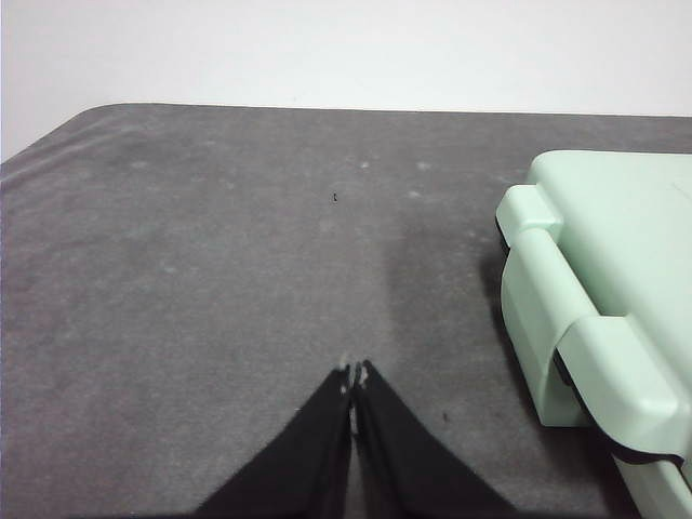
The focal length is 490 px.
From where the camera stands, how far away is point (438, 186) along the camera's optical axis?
19.01 inches

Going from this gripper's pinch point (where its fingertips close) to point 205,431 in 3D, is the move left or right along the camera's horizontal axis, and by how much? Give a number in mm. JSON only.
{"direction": "left", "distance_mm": 74}

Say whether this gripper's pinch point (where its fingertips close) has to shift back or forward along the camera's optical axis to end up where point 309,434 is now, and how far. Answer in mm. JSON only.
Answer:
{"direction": "back", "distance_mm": 37}

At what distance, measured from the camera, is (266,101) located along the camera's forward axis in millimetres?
681

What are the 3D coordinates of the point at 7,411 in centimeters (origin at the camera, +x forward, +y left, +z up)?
(24.9, 17.6, -7.7)

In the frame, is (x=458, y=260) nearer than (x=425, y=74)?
Yes

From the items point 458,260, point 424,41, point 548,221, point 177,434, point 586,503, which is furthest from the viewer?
point 424,41

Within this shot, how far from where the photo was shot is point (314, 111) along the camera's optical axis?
0.673m

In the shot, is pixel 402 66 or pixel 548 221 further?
pixel 402 66

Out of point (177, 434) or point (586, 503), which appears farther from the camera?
point (177, 434)

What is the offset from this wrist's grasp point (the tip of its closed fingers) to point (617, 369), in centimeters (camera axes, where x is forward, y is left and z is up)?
(5.6, -9.5, -1.0)

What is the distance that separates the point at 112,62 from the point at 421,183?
462 mm

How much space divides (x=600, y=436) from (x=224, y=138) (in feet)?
1.676

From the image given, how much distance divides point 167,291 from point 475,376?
208 millimetres

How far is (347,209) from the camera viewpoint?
439 mm

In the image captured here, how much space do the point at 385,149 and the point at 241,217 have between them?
21.3cm

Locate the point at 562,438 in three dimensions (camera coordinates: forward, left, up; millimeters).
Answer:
(243, -103, -88)

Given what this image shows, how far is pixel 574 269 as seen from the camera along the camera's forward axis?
0.248 metres

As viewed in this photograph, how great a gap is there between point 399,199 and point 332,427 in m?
0.383

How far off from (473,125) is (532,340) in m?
0.457

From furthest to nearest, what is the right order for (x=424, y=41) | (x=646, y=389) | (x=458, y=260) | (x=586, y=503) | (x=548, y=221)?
(x=424, y=41)
(x=458, y=260)
(x=548, y=221)
(x=586, y=503)
(x=646, y=389)

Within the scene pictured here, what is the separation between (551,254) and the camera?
0.814ft

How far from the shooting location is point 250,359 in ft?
0.928

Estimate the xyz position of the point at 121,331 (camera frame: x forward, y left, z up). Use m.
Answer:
(0.300, 0.141, -0.043)

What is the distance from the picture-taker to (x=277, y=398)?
26.1cm

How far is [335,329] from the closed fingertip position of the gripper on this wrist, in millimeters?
184

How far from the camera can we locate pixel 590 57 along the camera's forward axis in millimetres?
646
